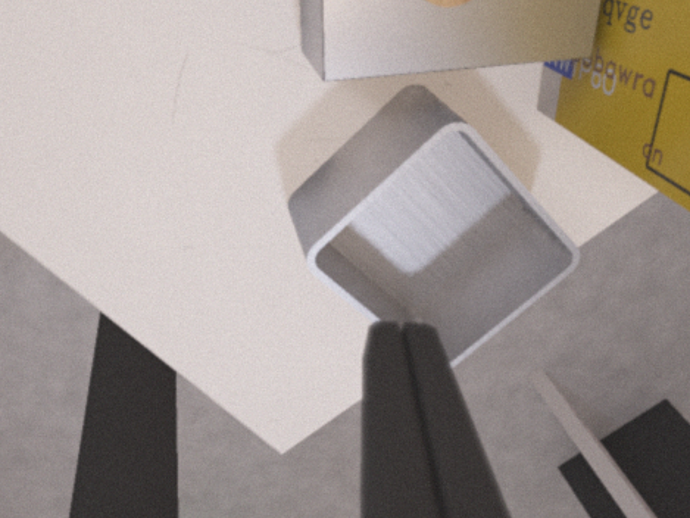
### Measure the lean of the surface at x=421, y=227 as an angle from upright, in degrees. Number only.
90

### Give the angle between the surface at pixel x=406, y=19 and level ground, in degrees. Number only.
0

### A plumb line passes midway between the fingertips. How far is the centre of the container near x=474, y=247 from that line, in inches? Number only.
3.5

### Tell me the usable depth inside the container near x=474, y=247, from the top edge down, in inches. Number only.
1.6

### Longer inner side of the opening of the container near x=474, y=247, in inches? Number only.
3.1

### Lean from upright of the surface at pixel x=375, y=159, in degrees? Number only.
0

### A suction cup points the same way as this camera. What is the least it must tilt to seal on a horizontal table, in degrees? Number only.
34

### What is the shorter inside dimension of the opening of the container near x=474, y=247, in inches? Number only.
2.6

